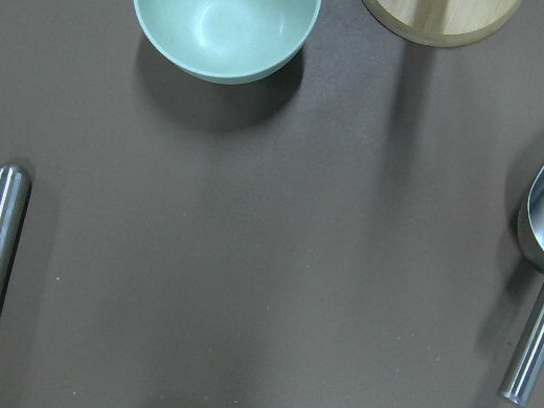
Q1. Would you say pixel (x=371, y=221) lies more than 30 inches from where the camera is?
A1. No.

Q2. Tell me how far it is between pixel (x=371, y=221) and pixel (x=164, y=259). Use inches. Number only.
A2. 6.5

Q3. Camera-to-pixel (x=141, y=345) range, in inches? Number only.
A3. 14.4

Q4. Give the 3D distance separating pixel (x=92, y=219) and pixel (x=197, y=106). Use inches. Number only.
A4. 4.8

